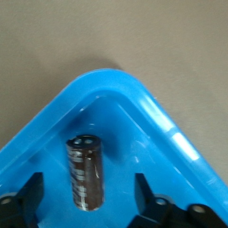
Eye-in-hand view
<question>What lateral offset do the fingertips have to make up to be aligned with the electrolytic capacitor at 85,172 (meters)?</question>
<answer>Left: 0.002 meters.</answer>
<question>I'd like the distance from the camera to the electrolytic capacitor at 85,172. Use meters.</question>
<answer>0.154 meters.</answer>
